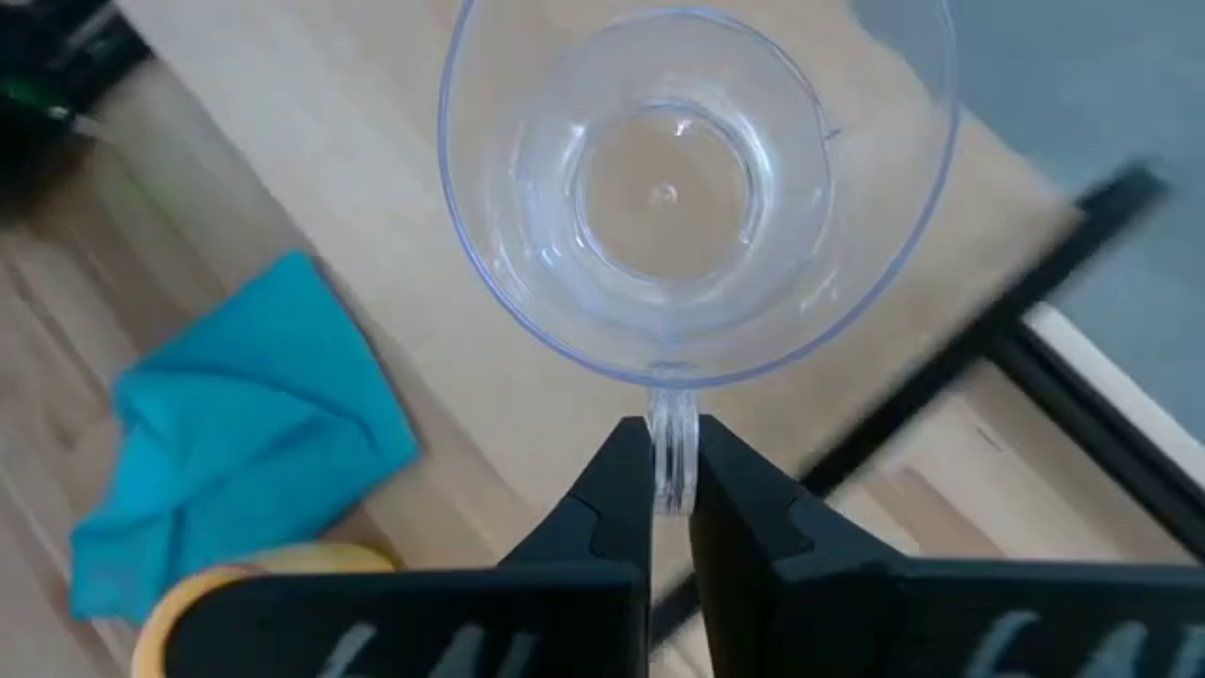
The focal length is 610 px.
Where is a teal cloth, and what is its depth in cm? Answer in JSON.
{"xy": [260, 415], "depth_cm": 35.1}
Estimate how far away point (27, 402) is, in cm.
39.2
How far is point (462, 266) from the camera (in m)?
0.21
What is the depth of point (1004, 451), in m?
0.32
